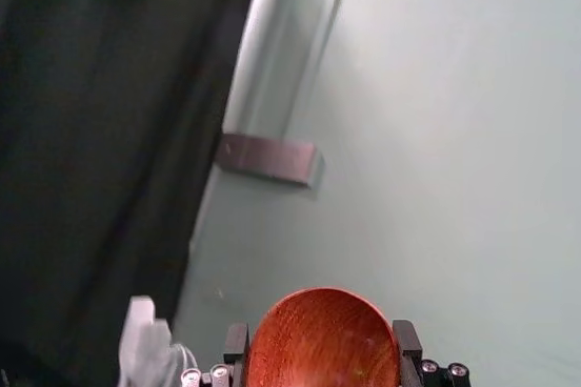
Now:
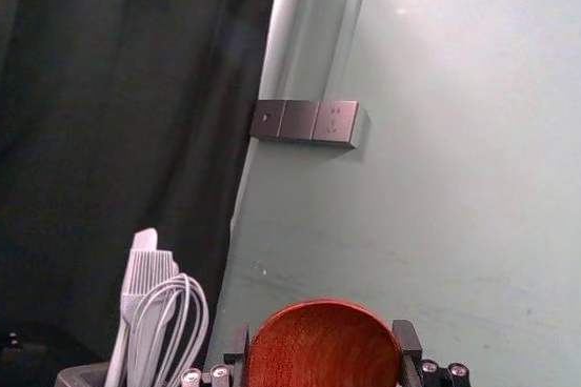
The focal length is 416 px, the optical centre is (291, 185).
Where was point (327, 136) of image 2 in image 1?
[286, 174]
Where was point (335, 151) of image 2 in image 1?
[291, 188]
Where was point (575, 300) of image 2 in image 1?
[480, 335]
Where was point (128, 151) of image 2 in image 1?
[97, 177]
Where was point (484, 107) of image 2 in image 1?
[422, 164]
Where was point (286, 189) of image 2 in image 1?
[244, 217]
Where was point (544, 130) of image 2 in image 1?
[468, 191]
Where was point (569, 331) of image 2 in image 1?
[474, 361]
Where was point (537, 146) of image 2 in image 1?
[461, 204]
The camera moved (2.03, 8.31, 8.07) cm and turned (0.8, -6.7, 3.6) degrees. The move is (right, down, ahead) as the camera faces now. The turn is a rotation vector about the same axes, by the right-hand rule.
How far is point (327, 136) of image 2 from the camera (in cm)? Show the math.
Match in image 1: (286, 174)
Lens distortion: small
Corrected for the turn = (286, 174) rotated by (-0.8, 6.7, -3.6) degrees = (334, 179)
Parallax in y = 179 - 136 = 43 px
Pixels from centre = 179 - 185 = -6 px
Depth = (focal length × move down - pixels from centre × move ahead) / parallax = (416 × 8.31 - (-6) × 8.07) / 43 = (3456.96 - (-48.42)) / 43 = 3505.38 / 43 = 81.5 cm
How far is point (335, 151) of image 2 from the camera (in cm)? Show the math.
Match in image 1: (291, 188)
Lens distortion: small
Corrected for the turn = (291, 188) rotated by (-0.8, 6.7, -3.6) degrees = (340, 192)
Parallax in y = 192 - 151 = 41 px
Pixels from centre = 192 - 185 = 7 px
Depth = (focal length × move down - pixels from centre × move ahead) / parallax = (416 × 8.31 - 7 × 8.07) / 41 = (3456.96 - 56.49) / 41 = 3400.47 / 41 = 82.9 cm
